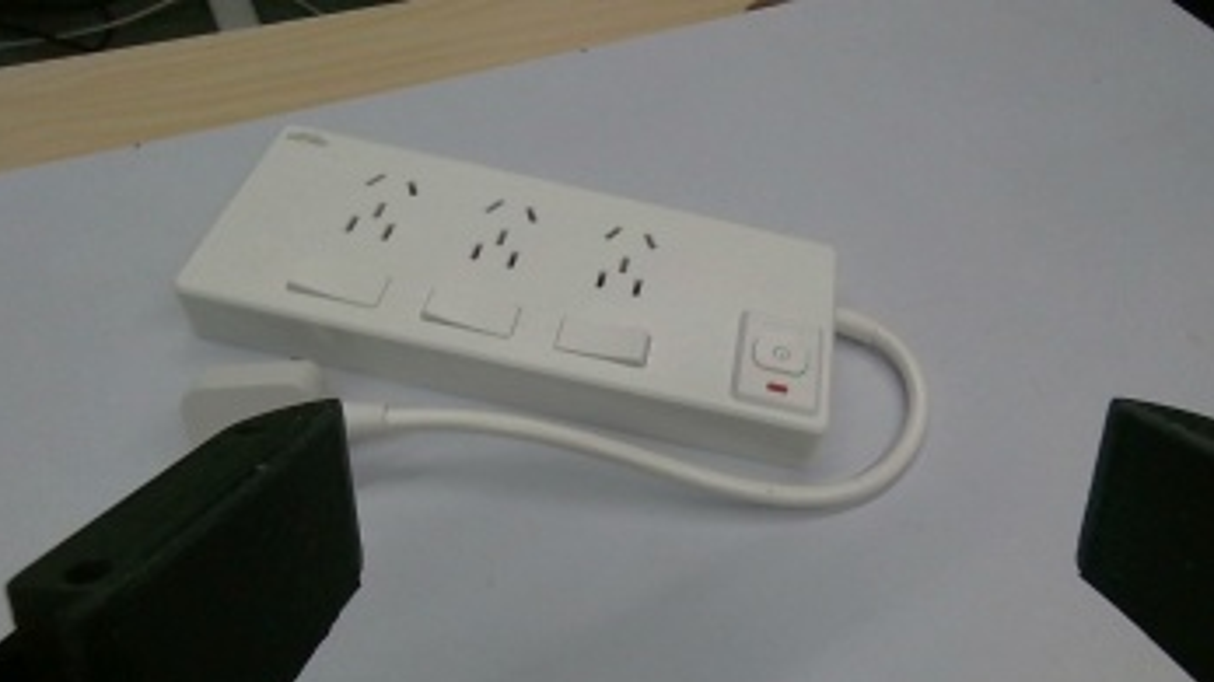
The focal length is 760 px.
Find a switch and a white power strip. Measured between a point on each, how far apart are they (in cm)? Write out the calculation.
Switch: at (610, 341), depth ≈ 24.7 cm
White power strip: at (393, 264), depth ≈ 25.3 cm
Offset in the image plane ≈ 7.8 cm
Depth offset = 25.3 - 24.7 = 0.6 cm
Distance = √(offset in the image plane² + depth offset²) = √(7.8² + 0.6²) = 7.8 cm
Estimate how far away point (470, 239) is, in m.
0.264
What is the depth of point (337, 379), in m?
0.255
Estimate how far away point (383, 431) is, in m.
0.226
